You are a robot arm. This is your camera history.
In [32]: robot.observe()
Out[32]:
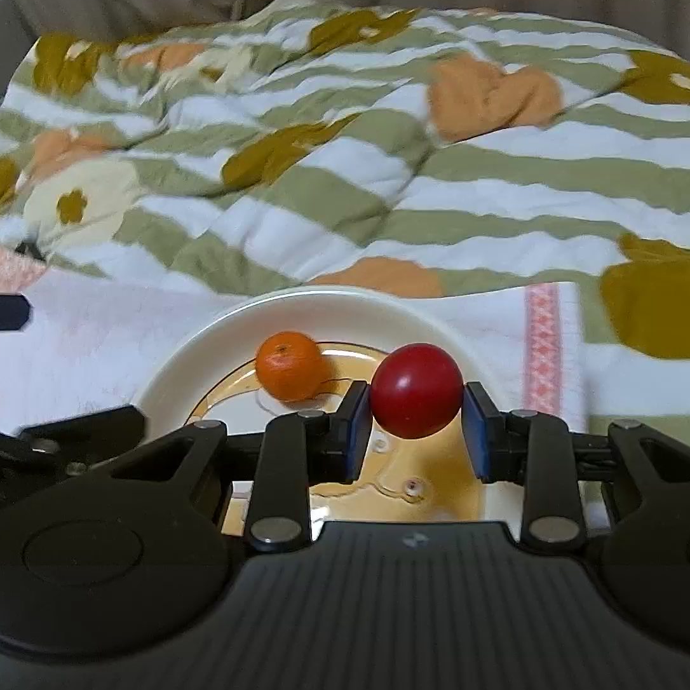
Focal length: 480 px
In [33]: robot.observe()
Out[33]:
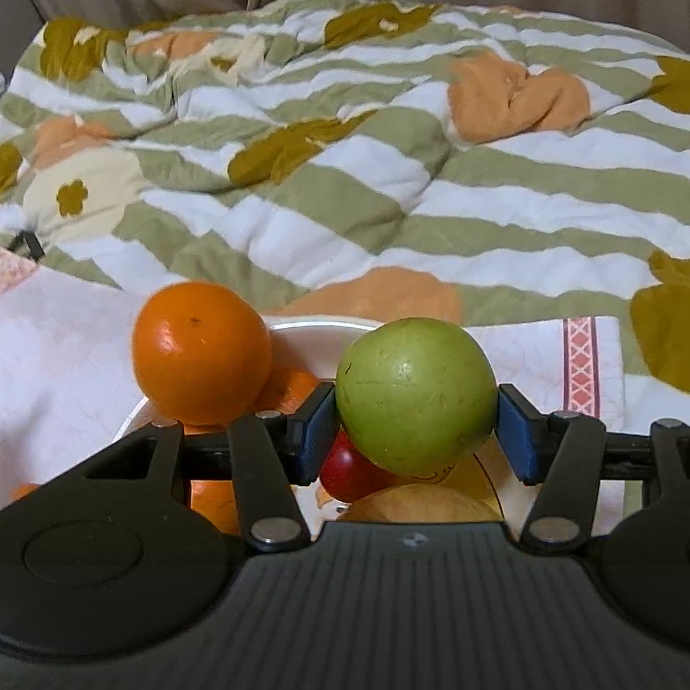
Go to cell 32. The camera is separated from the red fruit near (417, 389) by 134 mm.
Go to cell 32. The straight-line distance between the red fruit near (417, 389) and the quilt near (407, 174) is 527 mm.
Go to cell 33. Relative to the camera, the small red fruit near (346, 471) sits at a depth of 173 mm.
